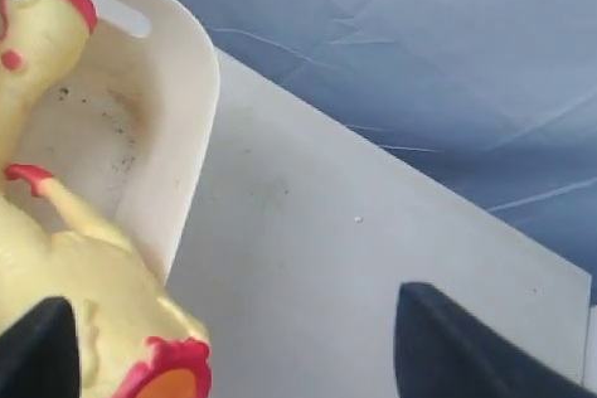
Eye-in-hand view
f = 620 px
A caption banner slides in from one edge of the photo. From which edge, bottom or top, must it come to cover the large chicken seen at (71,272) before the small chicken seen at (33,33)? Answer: Bottom
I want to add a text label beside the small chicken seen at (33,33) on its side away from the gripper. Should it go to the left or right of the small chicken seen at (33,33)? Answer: Left
